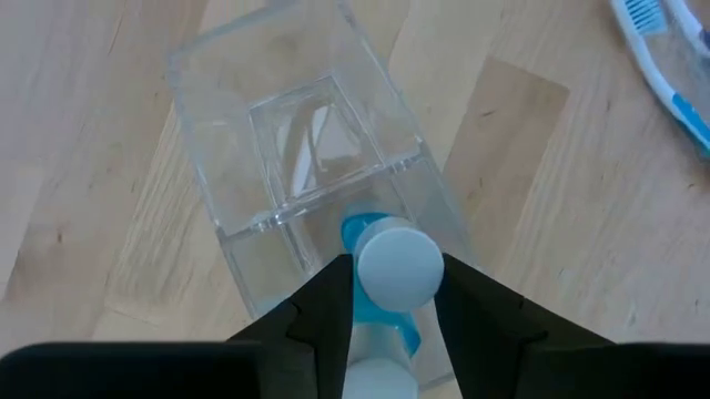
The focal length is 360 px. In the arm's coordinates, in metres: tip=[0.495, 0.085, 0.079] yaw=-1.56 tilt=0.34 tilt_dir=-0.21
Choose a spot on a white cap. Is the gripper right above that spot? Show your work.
White cap: pixel (397, 254)
Spot straight below the gripper: (391, 265)
Error right in the image ~ -0.002 m
Error up in the image ~ 0.006 m
Image right, in the arm's axes = (cos(yaw), sin(yaw)) = (cos(-1.56), sin(-1.56)) = (0.011, -1.000)
Image up, in the arm's axes = (-sin(yaw), cos(yaw)) = (1.000, 0.011)
Move = error right * image right + error up * image up = -0.002 * (0.011, -1.000) + 0.006 * (1.000, 0.011) = (0.006, 0.002) m
Goal = tip + move = (0.495, 0.085) + (0.006, 0.002) = (0.501, 0.087) m
Length of the move = sqrt(0.006**2 + 0.002**2) = 0.006 m
Lined up (within 0.02 m)? 0.006 < 0.02, so yes
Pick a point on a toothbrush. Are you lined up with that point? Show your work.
Toothbrush: pixel (635, 23)
Spot straight below the gripper: (391, 265)
Error right in the image ~ 0.132 m
Error up in the image ~ 0.106 m
Image right, in the arm's axes = (cos(yaw), sin(yaw)) = (cos(-1.56), sin(-1.56)) = (0.011, -1.000)
Image up, in the arm's axes = (-sin(yaw), cos(yaw)) = (1.000, 0.011)
Move = error right * image right + error up * image up = 0.132 * (0.011, -1.000) + 0.106 * (1.000, 0.011) = (0.107, -0.131) m
Goal = tip + move = (0.495, 0.085) + (0.107, -0.131) = (0.602, -0.046) m
Length of the move = sqrt(0.107**2 + (-0.131)**2) = 0.169 m
Lined up (within 0.02 m)? 0.169 >= 0.02, so no
